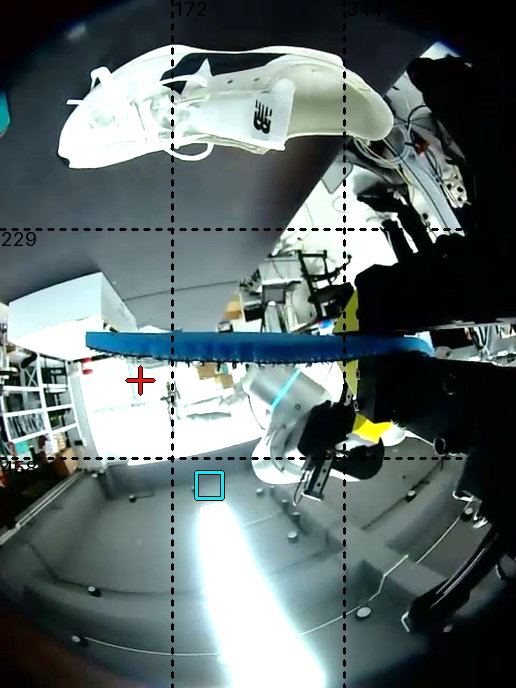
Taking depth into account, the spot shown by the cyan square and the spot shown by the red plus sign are 8.4 ft apart.
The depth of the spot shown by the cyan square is 13.2 ft.
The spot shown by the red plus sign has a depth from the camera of 13.0 ft.
